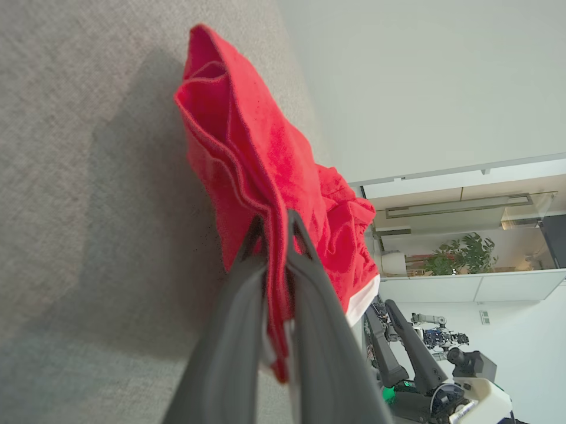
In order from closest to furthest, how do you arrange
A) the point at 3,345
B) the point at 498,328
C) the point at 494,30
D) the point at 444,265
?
the point at 3,345 < the point at 494,30 < the point at 498,328 < the point at 444,265

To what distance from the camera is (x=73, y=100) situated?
0.287 feet

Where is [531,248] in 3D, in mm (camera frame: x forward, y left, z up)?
(3962, -3352, -490)

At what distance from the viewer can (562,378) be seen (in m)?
2.867

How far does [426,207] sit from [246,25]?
411.1 cm

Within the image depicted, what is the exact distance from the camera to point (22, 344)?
8.0cm

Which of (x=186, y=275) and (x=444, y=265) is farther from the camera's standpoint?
(x=444, y=265)

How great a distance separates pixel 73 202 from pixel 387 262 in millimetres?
4725

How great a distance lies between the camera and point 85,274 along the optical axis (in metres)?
0.094

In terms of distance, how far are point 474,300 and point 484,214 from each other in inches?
45.06

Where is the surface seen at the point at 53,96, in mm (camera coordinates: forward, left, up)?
(82, 70, 36)

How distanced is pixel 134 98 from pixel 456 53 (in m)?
0.731

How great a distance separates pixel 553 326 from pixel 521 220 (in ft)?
4.339

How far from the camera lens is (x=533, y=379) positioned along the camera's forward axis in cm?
293.0

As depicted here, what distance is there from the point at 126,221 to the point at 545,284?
412.1cm

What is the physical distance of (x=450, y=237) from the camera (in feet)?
14.004

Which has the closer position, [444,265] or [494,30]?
[494,30]

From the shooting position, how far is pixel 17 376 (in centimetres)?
8.0

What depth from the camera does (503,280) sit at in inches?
121.60

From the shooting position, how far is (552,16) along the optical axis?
54.5cm

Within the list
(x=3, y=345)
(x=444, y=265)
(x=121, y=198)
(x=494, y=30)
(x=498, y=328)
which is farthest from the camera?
(x=444, y=265)

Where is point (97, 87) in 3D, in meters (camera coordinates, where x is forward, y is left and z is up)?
(0.094, 0.064, 0.043)

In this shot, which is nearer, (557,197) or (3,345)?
(3,345)
